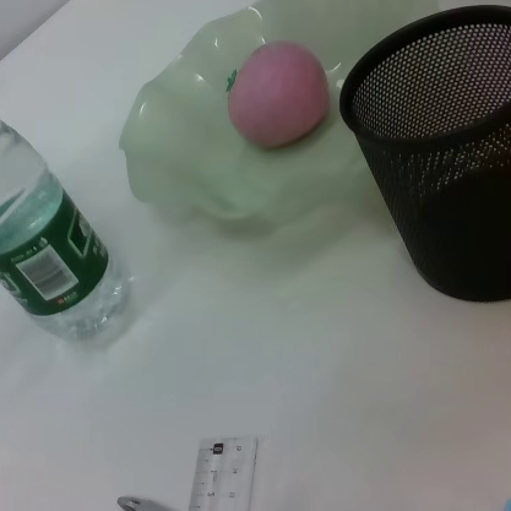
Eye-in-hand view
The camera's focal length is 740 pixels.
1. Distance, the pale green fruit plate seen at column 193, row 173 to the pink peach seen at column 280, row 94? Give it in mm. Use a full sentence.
The pale green fruit plate seen at column 193, row 173 and the pink peach seen at column 280, row 94 sit about 79 mm from each other.
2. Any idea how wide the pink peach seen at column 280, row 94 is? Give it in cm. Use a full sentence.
Edge to edge, the pink peach seen at column 280, row 94 spans 6.6 cm.
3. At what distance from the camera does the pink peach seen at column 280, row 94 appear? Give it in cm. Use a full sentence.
Seen from the camera, the pink peach seen at column 280, row 94 lies at a depth of 44.9 cm.
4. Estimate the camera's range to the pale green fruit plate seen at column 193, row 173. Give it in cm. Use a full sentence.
From the viewpoint of this photo, the pale green fruit plate seen at column 193, row 173 is 48.7 cm away.
